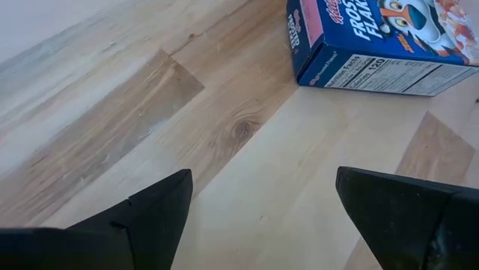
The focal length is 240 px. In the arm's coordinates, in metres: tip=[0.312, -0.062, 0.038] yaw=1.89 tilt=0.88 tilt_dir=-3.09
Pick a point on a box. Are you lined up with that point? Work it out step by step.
Box: pixel (391, 46)
Where the gripper would land if lowered straight down: (242, 197)
Gap right in the image ≈ 0.077 m
Gap up in the image ≈ 0.084 m
Image right, in the arm's axes = (cos(yaw), sin(yaw)) = (cos(1.89), sin(1.89)) = (-0.314, 0.949)
Image up, in the arm's axes = (-sin(yaw), cos(yaw)) = (-0.949, -0.314)
Move = gap right · image right + gap up · image up = 0.077 · (-0.314, 0.949) + 0.084 · (-0.949, -0.314) = (-0.104, 0.047) m
New position = tip + move = (0.312, -0.062) + (-0.104, 0.047) = (0.208, -0.015) m
Distance to move = √((-0.104)² + 0.047²) = 0.114 m
Lined up (within 0.02 m)? 0.114 ≥ 0.02, so no
